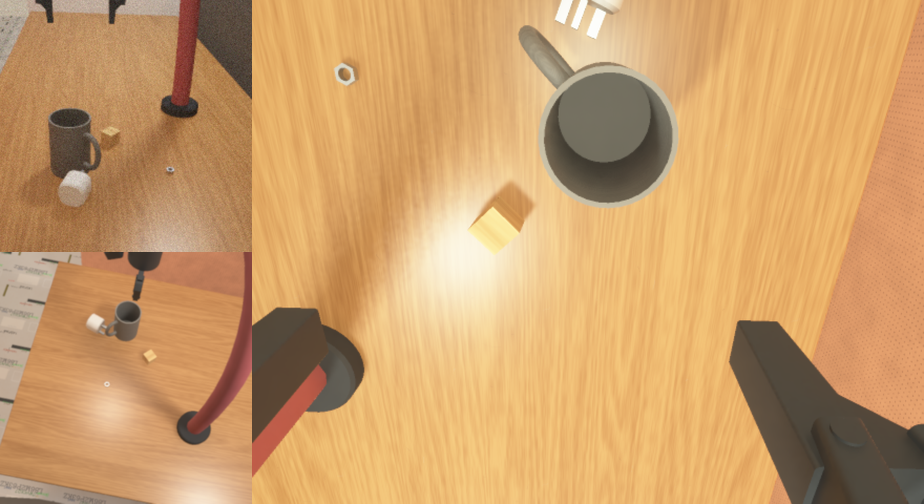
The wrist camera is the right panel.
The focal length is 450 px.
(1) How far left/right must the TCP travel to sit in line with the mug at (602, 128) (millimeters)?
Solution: 23 millimeters right
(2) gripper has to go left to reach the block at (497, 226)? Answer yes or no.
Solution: yes
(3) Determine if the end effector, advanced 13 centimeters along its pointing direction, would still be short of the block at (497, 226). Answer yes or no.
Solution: yes
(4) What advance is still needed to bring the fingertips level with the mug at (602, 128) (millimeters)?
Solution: ~257 millimeters
